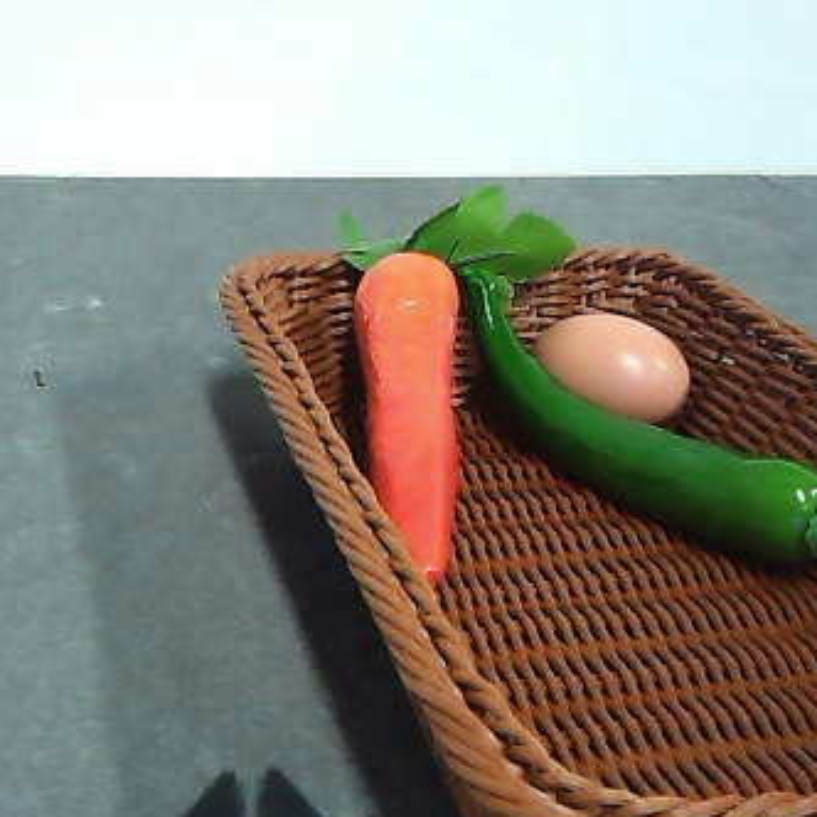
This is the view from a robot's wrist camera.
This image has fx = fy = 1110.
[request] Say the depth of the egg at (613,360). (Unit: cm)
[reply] Roughly 41 cm from the viewpoint.
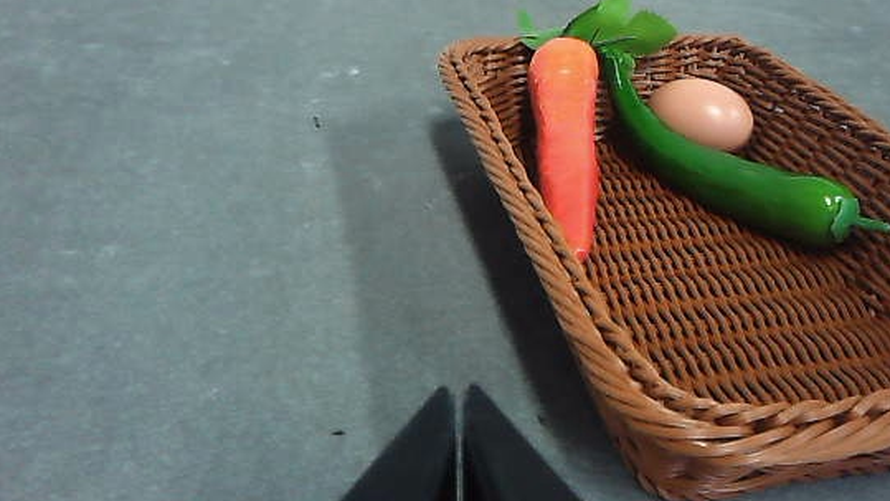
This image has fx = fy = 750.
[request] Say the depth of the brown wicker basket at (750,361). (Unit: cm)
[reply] Roughly 30 cm from the viewpoint.
